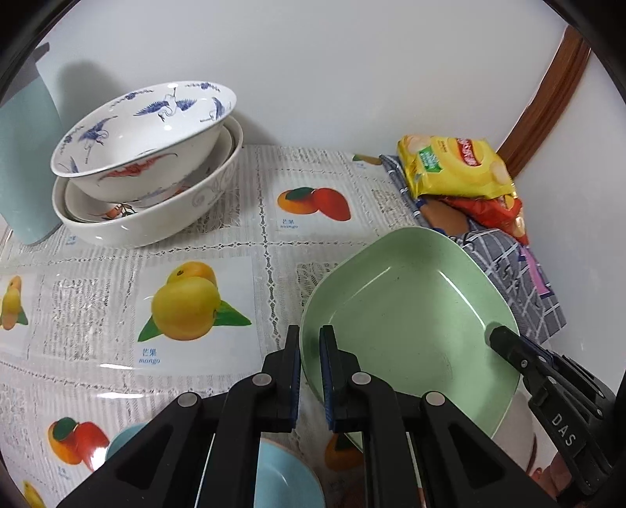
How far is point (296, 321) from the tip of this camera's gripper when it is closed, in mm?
55

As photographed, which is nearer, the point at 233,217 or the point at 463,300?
the point at 463,300

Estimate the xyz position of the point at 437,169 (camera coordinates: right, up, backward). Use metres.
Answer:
(0.168, 0.134, -0.262)

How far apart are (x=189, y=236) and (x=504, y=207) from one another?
45.4 cm

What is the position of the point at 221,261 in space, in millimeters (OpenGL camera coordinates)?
(-73, 9, -192)

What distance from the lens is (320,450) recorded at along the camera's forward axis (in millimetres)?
138

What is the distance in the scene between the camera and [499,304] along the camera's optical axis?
13.5 cm

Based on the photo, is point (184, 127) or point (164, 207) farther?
point (184, 127)

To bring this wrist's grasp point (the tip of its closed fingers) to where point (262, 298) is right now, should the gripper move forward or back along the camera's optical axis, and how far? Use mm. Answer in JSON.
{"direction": "forward", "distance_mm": 56}

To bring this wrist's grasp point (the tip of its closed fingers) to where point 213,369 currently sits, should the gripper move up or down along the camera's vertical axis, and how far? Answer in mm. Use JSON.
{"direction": "down", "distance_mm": 34}

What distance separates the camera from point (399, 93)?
0.887 ft

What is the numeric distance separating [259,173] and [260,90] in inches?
4.64

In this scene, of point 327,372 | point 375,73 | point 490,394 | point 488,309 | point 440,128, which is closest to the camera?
point 327,372

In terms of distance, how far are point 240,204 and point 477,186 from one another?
308 mm

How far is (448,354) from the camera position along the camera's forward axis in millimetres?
140

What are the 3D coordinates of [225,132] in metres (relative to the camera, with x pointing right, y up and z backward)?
(-0.078, 0.130, -0.188)

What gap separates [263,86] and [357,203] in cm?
19.6

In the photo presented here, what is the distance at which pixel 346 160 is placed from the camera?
12.79 inches

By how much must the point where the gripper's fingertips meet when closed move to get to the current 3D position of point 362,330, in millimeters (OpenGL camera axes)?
(32, 0, -9)

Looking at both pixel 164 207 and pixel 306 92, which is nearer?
pixel 164 207

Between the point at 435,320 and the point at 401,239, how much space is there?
0.201 feet

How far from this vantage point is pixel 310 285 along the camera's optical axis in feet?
0.668

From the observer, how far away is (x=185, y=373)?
14.2 centimetres

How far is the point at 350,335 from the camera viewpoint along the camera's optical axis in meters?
0.138

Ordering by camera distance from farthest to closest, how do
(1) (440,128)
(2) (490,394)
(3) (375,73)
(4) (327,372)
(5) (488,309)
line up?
(1) (440,128)
(3) (375,73)
(5) (488,309)
(2) (490,394)
(4) (327,372)

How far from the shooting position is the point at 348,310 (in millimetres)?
143

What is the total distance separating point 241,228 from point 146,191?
97 millimetres
